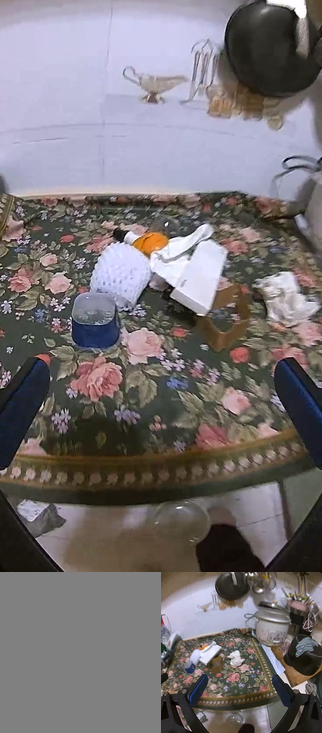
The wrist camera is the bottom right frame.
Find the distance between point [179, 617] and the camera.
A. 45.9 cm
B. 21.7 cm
A. 45.9 cm
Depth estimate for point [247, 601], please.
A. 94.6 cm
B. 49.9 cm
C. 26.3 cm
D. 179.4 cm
B. 49.9 cm
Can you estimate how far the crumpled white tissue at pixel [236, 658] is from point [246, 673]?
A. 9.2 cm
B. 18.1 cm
A. 9.2 cm
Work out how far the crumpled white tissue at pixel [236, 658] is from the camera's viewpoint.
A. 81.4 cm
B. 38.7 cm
B. 38.7 cm
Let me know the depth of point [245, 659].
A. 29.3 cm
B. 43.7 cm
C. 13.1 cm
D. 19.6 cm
B. 43.7 cm
